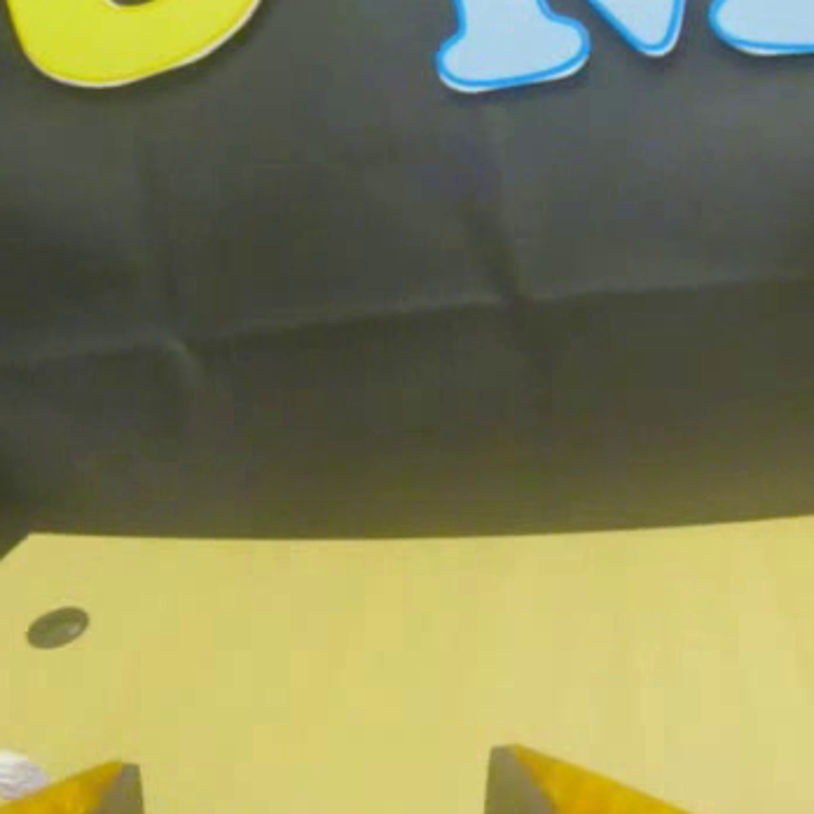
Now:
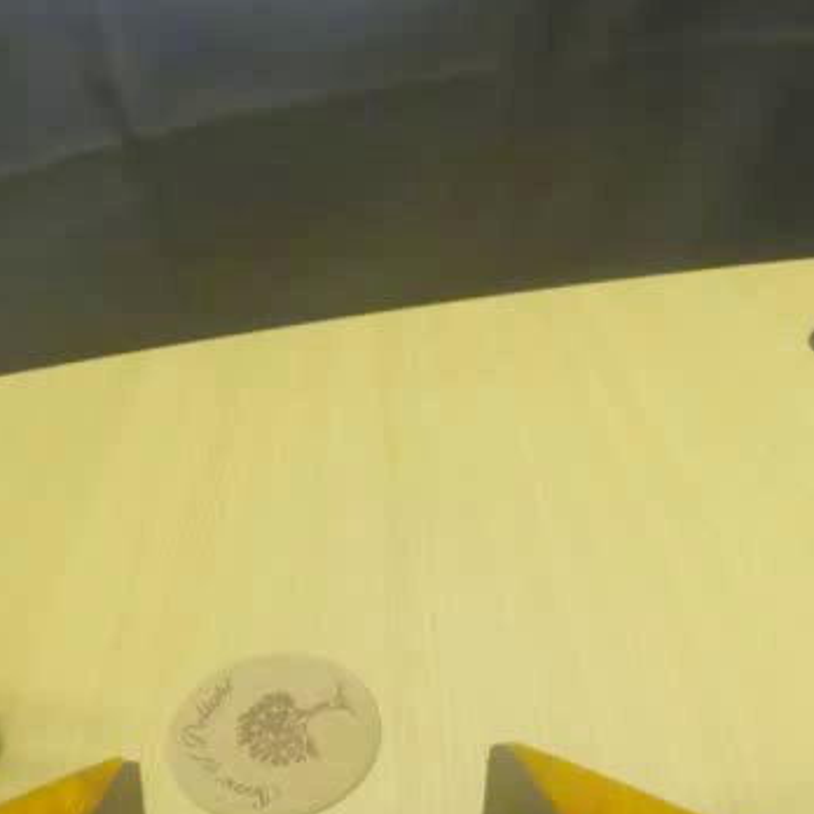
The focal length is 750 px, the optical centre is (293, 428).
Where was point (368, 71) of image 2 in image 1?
[794, 247]
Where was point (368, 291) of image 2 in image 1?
[750, 489]
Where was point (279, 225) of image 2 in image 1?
[674, 409]
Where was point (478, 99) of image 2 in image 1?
out of view
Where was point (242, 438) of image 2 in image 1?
[656, 668]
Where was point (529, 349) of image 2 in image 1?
out of view
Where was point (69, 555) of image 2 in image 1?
[466, 802]
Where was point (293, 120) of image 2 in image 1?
[710, 293]
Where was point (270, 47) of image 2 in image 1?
[693, 207]
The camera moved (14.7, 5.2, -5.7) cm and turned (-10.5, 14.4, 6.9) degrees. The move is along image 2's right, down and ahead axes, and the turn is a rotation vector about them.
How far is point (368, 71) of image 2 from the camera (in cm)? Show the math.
In image 1: (794, 247)
Lens distortion: too large to triangulate
Depth ≈ 49.3 cm
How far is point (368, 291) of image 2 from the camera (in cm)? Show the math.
In image 1: (750, 489)
Lens distortion: too large to triangulate
Depth ≈ 61.2 cm
